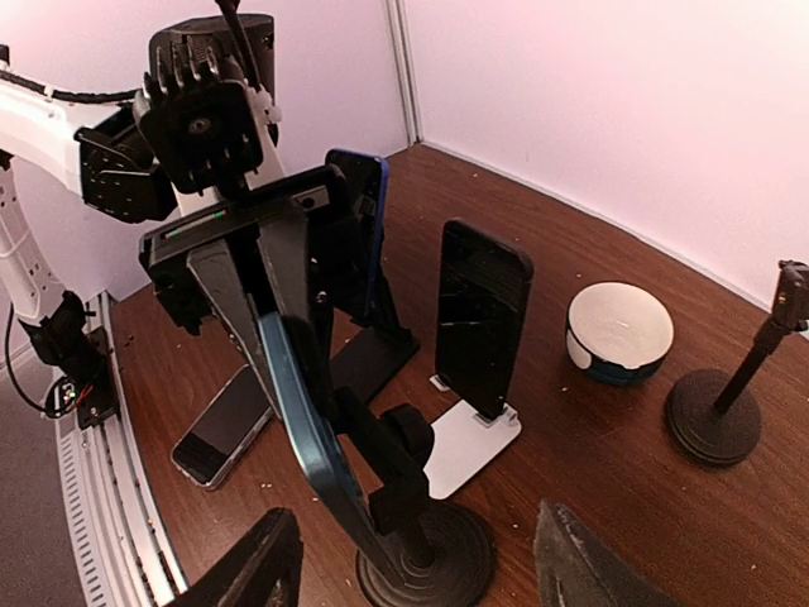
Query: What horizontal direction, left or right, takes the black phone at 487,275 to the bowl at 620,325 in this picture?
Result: Right
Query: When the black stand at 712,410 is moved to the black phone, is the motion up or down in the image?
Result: Up
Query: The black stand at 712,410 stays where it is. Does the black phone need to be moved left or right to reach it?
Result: Right
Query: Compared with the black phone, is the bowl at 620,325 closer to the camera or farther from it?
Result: Farther
